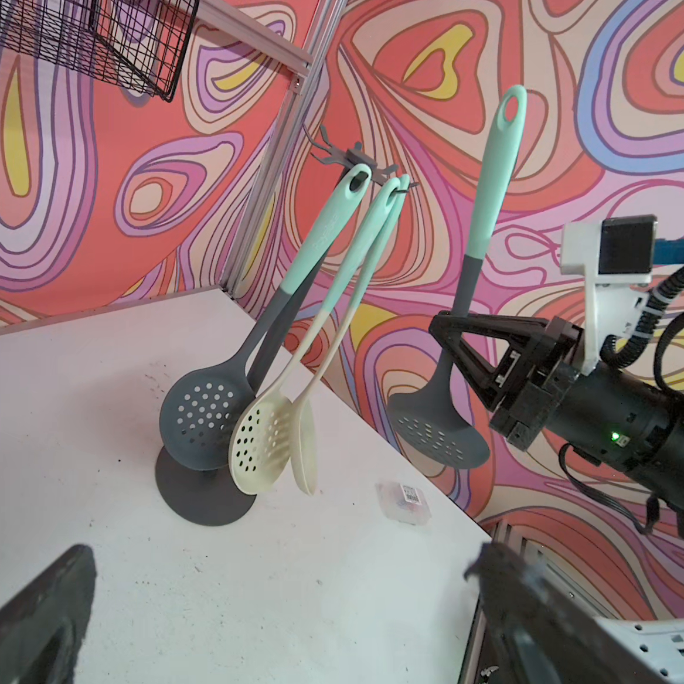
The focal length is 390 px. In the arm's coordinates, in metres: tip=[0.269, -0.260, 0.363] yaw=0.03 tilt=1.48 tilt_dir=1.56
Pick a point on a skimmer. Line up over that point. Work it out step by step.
Skimmer: at (494, 182)
Where the gripper would land: below the picture
Gap right in the picture: about 0.125 m
Gap up in the picture: about 0.246 m
Picture right, in the arm's axes = (cos(yaw), sin(yaw)) = (cos(0.03), sin(0.03)) = (1.000, 0.030)
Picture up, in the arm's axes = (-sin(yaw), cos(yaw)) = (-0.030, 1.000)
Move = gap right * picture right + gap up * picture up = 0.125 * (1.000, 0.030) + 0.246 * (-0.030, 1.000) = (0.118, 0.250) m
Goal = tip + move = (0.269, -0.260) + (0.118, 0.250) = (0.387, -0.010) m
Distance to move = sqrt(0.118^2 + 0.250^2) = 0.276 m
Lined up to begin with (within 0.02 m)? 0.276 >= 0.02, so no
